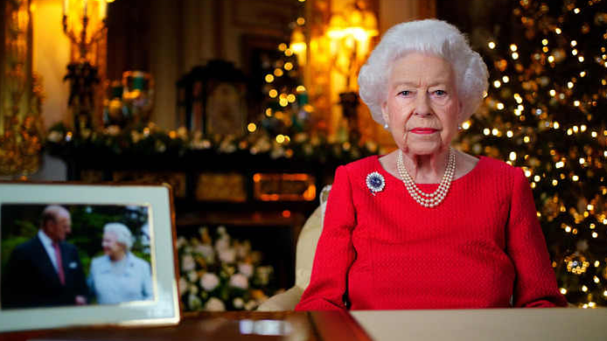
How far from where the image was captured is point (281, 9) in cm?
481

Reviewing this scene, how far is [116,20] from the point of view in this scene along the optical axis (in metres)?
4.16

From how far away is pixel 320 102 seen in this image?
4.87m

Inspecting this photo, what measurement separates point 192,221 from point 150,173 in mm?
458

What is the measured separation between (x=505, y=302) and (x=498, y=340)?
684 millimetres

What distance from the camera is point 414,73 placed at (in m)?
1.59

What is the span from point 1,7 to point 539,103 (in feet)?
11.9

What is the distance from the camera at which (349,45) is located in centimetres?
478

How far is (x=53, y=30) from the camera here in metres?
3.95

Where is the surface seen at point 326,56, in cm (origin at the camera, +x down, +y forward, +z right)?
(-99, 490, 20)

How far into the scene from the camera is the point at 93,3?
13.0ft

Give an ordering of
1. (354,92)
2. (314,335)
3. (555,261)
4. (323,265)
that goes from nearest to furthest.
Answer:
(314,335) → (323,265) → (555,261) → (354,92)

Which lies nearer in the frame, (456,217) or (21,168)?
(456,217)

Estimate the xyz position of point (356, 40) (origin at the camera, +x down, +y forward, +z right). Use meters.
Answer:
(-1.11, 4.80, 0.45)

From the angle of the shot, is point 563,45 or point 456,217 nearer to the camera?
point 456,217

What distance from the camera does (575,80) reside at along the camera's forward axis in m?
3.63

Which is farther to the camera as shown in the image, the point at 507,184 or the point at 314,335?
the point at 507,184

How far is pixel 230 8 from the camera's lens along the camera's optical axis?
451 cm

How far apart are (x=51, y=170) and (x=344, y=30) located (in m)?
2.57

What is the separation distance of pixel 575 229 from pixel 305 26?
2705 mm

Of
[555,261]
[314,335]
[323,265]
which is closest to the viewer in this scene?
[314,335]

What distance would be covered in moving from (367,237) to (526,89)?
265cm

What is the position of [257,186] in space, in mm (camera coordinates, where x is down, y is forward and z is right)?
(122, 4282, -348)
